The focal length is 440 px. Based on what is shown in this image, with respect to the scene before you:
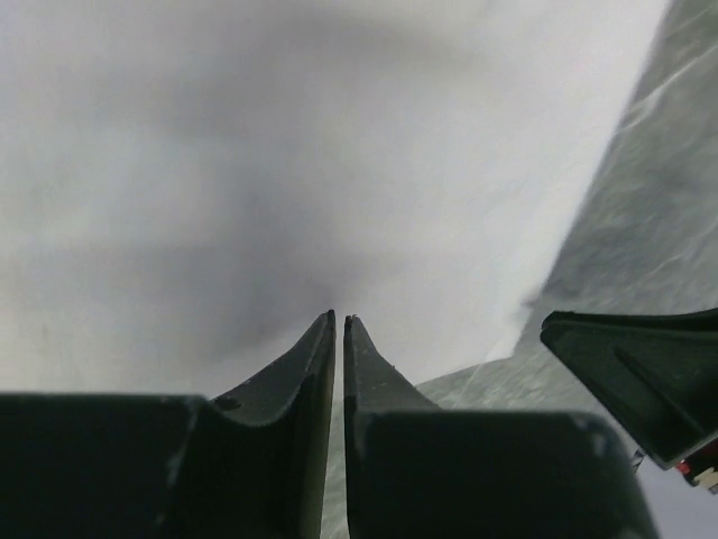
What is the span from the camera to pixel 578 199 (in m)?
0.28

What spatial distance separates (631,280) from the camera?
374 millimetres

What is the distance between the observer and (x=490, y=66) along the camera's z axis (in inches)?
7.78

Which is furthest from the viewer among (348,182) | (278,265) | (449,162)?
(449,162)

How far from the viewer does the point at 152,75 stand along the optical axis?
0.13 metres

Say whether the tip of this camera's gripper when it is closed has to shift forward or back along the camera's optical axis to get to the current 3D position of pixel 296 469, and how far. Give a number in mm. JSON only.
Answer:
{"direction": "back", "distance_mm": 93}

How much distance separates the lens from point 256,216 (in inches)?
5.94

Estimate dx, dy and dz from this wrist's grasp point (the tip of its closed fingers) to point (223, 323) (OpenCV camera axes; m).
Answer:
(-0.043, 0.001, 0.010)

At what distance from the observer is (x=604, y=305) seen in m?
0.37

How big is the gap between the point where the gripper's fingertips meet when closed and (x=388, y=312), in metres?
0.09

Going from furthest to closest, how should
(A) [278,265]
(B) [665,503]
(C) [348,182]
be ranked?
(B) [665,503] > (C) [348,182] > (A) [278,265]

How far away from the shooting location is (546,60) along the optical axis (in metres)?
0.21

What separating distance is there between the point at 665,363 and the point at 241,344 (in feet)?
0.65

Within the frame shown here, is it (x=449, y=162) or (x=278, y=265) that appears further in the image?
(x=449, y=162)

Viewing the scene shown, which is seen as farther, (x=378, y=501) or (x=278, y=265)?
(x=278, y=265)

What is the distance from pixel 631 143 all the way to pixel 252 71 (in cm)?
25.4

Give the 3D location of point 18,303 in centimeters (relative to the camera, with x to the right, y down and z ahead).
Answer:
(-10.4, 1.0, 13.3)

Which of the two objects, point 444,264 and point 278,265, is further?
point 444,264

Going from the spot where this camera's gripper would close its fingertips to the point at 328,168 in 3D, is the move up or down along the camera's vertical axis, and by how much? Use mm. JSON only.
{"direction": "up", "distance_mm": 59}

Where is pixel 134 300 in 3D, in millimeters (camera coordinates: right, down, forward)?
(-70, 9, 138)

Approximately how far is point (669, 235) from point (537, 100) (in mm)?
241

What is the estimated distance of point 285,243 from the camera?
0.530 feet

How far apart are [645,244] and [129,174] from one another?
1.246 ft

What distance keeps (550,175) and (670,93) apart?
4.50 inches

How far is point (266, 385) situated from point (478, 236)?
185 millimetres

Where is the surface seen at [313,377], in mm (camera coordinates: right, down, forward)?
(-9, 22, 92)

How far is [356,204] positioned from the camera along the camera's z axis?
192 mm
